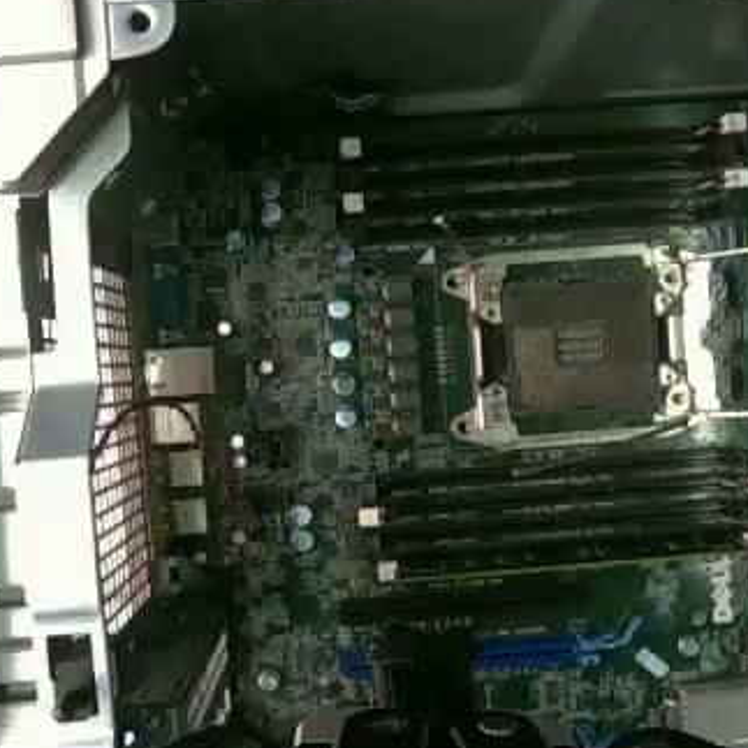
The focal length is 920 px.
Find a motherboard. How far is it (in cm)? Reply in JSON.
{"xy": [570, 392], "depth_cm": 35.3}
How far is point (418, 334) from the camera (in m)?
0.352
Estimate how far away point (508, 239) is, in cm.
35.2
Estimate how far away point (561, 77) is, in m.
0.319
